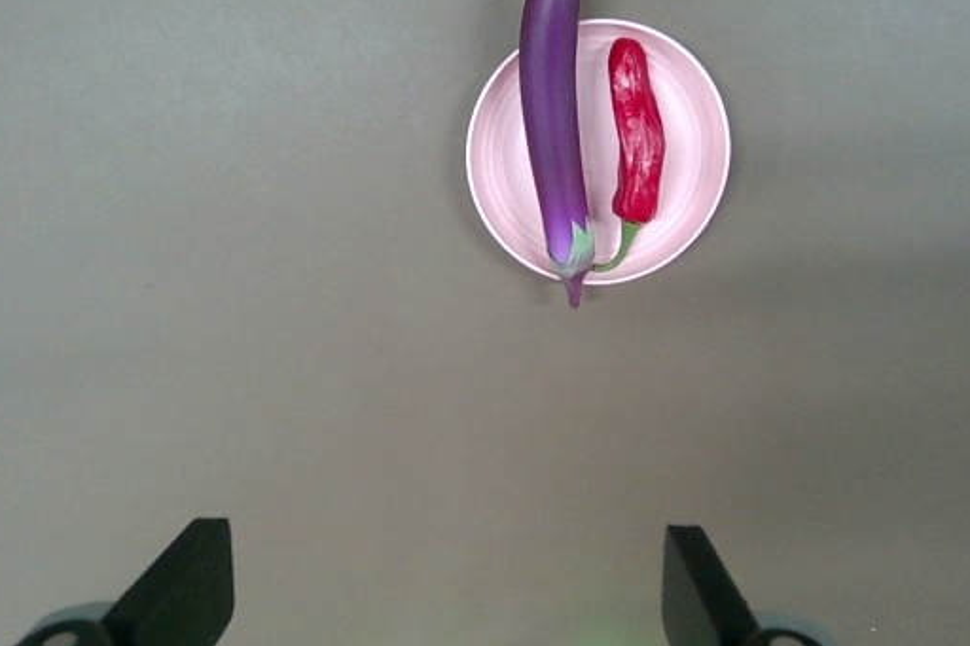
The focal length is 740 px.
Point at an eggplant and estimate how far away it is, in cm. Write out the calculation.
Pixel: (552, 112)
Edges: (525, 126), (578, 123)
Apparent span = √((578 − 525)² + (126 − 123)²) = 53 px
True span ≈ 3.7 cm
Distance from the camera = focal length × true span ÷ apparent span = 740 × 3.7 ÷ 53 = 51.7 cm
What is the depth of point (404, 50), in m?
0.565
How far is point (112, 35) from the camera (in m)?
0.567
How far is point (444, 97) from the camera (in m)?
0.574
